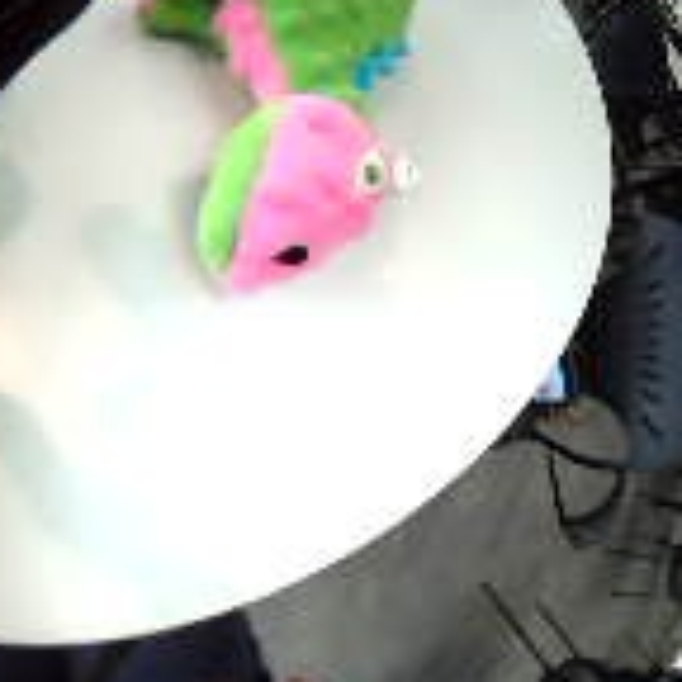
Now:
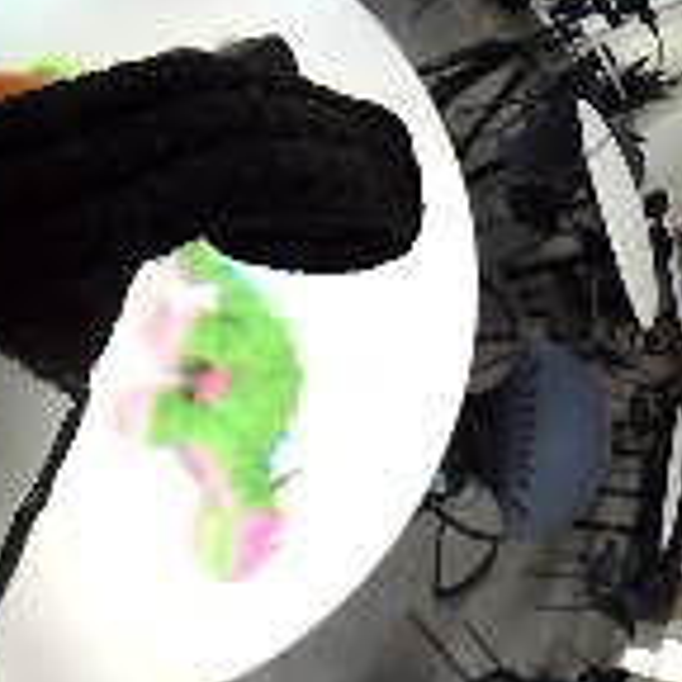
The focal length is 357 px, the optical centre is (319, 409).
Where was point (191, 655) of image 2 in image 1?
[137, 483]
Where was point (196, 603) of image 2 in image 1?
[164, 337]
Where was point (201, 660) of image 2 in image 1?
[157, 499]
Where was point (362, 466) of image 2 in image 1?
[500, 184]
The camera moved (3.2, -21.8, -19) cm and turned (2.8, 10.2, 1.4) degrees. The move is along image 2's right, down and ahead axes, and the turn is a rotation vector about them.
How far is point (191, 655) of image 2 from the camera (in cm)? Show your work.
In image 1: (137, 483)
Lens distortion: too large to triangulate
Depth ≈ 31.5 cm
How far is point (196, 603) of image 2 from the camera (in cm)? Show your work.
In image 1: (164, 337)
Lens distortion: too large to triangulate
Depth ≈ 32.2 cm
